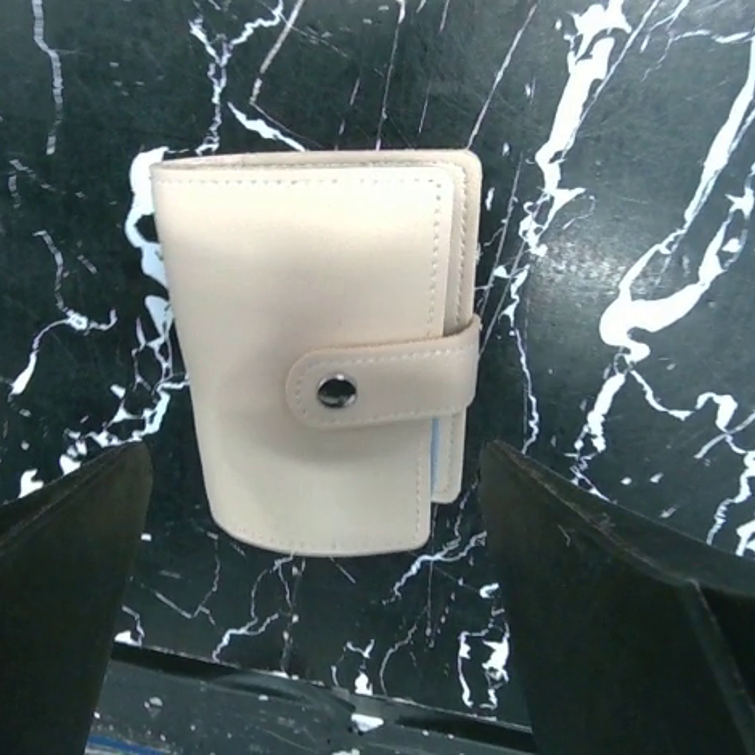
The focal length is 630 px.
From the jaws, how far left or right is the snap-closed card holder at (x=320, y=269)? Right 0.2 cm
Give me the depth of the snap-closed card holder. 14.8 cm
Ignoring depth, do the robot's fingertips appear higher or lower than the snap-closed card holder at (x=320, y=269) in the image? Lower
